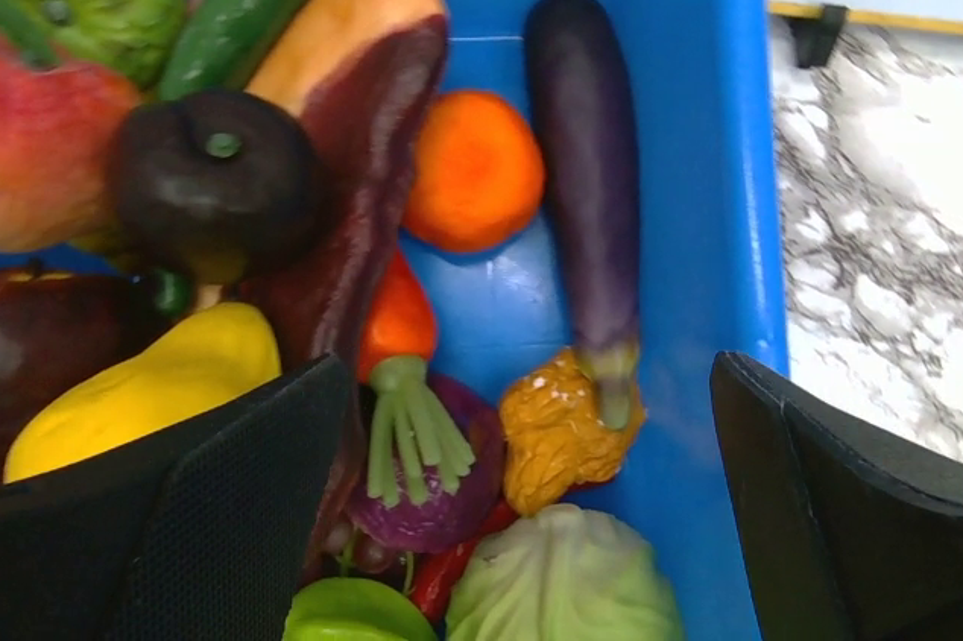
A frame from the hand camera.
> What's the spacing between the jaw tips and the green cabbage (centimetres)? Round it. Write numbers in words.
Fourteen centimetres.
